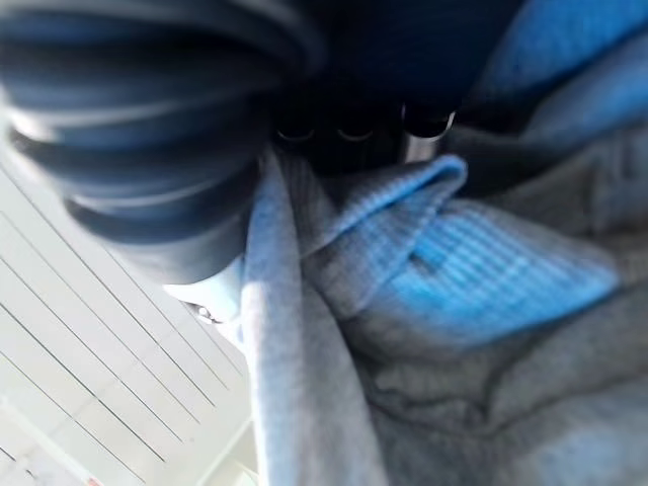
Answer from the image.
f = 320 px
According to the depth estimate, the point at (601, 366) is 0.090 m from the camera.
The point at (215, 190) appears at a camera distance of 0.077 m.
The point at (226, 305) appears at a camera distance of 0.096 m.
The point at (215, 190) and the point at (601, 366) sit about 0.116 m from each other.
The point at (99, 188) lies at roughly 0.064 m from the camera.
